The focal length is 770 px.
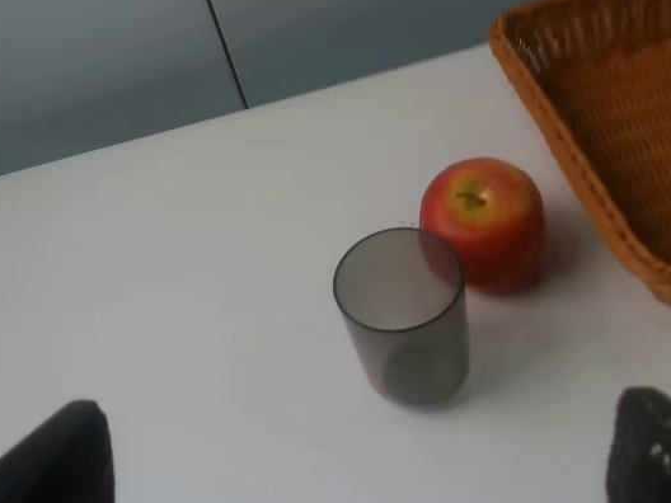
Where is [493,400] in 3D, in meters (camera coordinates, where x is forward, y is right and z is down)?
(0.457, 0.092, 0.087)

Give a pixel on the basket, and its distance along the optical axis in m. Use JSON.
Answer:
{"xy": [633, 106], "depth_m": 0.587}

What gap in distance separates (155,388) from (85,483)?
16.57 inches

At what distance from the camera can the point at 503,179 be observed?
1.563ft

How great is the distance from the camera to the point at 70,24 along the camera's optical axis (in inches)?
26.52

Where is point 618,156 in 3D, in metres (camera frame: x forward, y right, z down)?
(0.553, 0.201, -0.067)

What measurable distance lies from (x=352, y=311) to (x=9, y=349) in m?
0.27

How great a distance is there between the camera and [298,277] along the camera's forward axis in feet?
1.79

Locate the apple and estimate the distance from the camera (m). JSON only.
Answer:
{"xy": [483, 220], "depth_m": 0.462}

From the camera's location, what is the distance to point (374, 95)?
0.67 meters

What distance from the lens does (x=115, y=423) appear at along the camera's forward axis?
1.618ft

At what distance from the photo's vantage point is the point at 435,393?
1.468ft

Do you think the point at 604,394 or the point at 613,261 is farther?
the point at 613,261

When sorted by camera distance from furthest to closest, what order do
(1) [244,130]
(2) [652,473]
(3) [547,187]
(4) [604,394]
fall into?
(1) [244,130] → (3) [547,187] → (4) [604,394] → (2) [652,473]

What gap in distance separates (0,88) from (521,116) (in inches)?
18.40

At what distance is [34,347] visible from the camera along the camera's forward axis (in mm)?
547

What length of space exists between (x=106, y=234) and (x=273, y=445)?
0.24m

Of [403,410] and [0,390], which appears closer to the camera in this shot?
[403,410]

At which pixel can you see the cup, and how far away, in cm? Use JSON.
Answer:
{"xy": [403, 313], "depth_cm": 44.8}

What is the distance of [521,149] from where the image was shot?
595 mm
